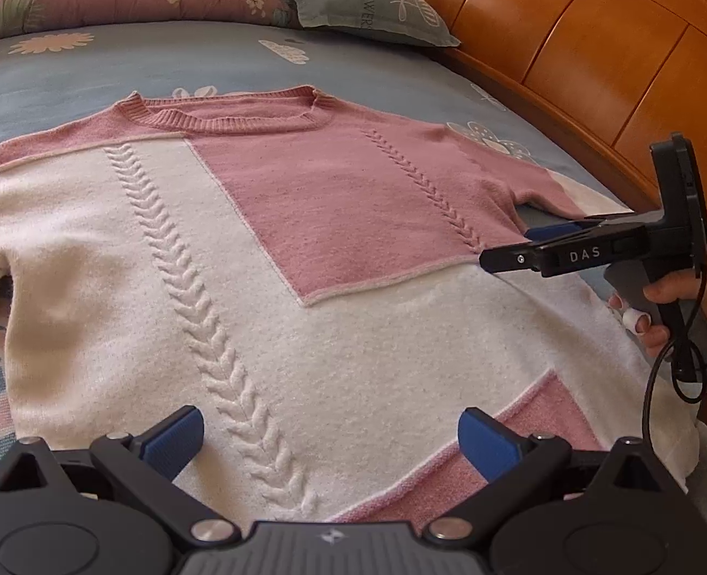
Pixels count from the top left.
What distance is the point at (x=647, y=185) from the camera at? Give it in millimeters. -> 643 millimeters
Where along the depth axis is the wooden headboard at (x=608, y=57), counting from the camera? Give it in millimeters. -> 642 millimeters
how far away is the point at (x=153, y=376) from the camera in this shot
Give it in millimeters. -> 155 millimeters
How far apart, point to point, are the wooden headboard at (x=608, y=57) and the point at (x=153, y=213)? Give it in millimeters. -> 918 millimeters
